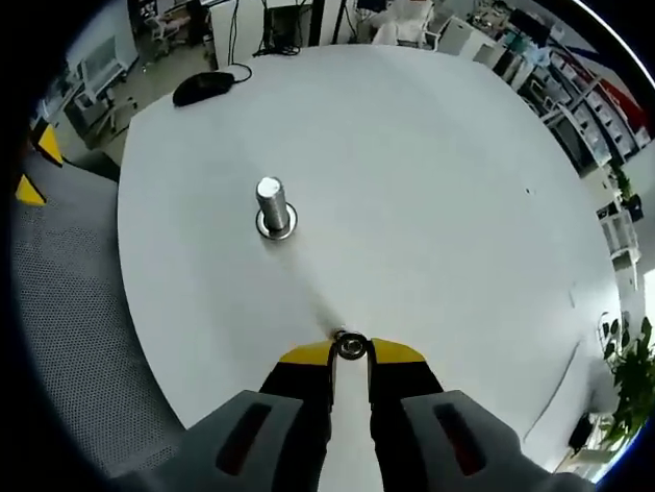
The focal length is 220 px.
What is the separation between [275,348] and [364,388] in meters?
0.084

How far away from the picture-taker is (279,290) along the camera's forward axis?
180 mm

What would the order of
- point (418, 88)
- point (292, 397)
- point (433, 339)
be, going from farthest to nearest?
point (418, 88) > point (433, 339) > point (292, 397)

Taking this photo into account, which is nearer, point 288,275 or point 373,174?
point 288,275

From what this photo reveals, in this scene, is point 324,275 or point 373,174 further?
point 373,174

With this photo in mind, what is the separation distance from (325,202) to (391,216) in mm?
66

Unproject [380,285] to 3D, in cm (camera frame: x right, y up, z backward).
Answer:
(4.7, -3.5, -18.9)

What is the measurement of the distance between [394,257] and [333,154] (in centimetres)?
12.9

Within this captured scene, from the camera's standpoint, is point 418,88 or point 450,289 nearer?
point 450,289

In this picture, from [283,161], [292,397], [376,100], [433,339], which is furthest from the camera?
[376,100]

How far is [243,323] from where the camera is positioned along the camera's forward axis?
168 mm

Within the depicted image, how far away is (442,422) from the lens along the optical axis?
4.0cm

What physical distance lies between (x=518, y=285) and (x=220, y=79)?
1.739 ft

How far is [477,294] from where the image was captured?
193 millimetres

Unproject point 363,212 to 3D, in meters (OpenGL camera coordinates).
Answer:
(0.035, 0.033, -0.209)

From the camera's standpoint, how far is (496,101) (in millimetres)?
364

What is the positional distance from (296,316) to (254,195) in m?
0.121

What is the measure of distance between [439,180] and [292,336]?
0.770ft

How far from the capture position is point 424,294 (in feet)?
0.620

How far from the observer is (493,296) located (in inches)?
7.64

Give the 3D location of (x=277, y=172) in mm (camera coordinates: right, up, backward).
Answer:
(-53, 76, -216)

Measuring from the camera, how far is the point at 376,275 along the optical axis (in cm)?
19.1

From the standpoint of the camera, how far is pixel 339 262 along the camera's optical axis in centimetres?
19.2
